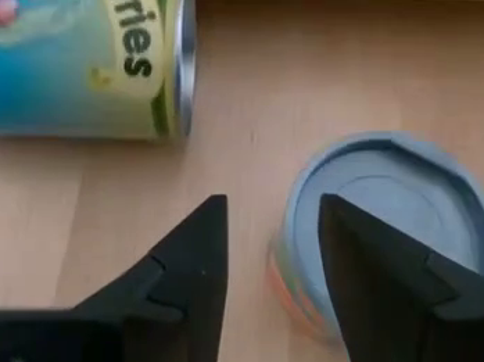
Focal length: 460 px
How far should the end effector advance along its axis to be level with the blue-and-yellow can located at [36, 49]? Approx. 5.5 centimeters.
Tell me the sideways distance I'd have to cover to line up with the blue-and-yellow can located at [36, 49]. Left by 7.7 centimeters.
